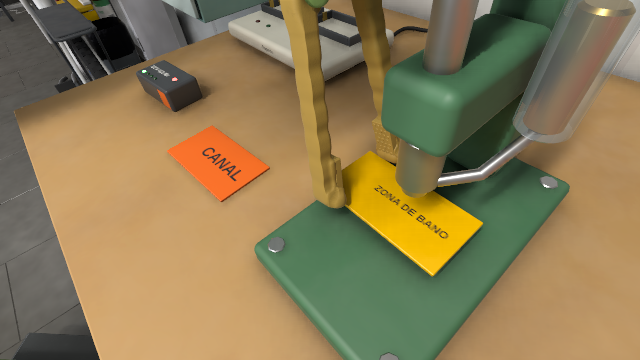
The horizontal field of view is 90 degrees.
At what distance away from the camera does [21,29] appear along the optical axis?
322.0 cm

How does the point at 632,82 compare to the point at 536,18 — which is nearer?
the point at 536,18

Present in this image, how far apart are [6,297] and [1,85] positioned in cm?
205.8

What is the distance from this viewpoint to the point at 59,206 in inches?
12.35

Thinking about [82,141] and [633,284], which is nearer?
[633,284]

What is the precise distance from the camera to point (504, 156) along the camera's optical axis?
191mm

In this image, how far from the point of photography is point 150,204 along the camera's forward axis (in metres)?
0.307

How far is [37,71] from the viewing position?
2.537 m

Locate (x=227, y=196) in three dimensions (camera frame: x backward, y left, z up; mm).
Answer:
(-304, 88, -16)

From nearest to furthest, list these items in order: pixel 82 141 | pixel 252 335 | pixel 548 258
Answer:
pixel 252 335
pixel 548 258
pixel 82 141

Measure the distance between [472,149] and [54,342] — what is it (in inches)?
48.54

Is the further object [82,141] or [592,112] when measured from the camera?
[82,141]

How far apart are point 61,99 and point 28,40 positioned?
3673 mm

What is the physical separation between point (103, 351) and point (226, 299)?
3.36 inches

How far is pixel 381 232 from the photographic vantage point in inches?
9.02

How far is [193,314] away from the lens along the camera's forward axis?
232mm

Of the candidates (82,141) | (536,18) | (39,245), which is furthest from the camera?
(39,245)

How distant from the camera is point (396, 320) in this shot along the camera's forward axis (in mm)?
200

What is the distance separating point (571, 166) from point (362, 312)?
0.828 ft

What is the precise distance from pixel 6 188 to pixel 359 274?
84.64 inches

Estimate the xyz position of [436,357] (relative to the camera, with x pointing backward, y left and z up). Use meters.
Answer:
(-0.192, -0.070, -0.106)

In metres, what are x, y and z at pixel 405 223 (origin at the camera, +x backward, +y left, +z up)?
(-0.233, -0.062, -0.032)

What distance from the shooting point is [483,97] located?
152mm
